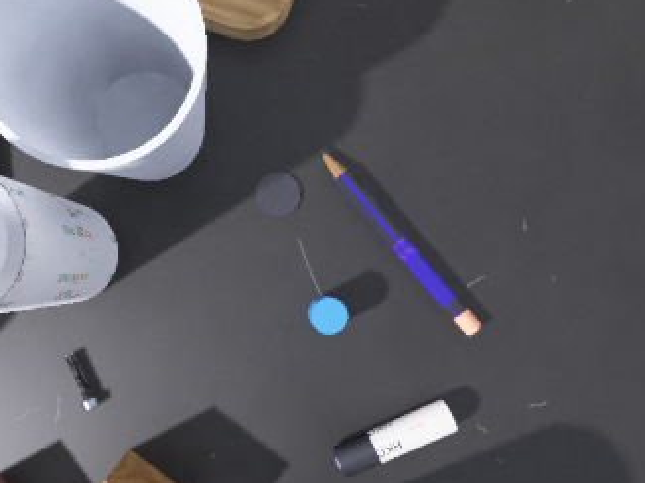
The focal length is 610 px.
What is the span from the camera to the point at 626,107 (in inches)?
13.95

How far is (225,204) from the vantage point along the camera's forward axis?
33.2cm

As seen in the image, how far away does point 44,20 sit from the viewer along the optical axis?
0.826ft

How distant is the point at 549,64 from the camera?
35.2 cm

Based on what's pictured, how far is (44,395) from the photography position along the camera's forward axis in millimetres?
317

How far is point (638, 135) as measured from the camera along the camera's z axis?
1.162 feet

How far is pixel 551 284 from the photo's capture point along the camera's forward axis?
1.134ft
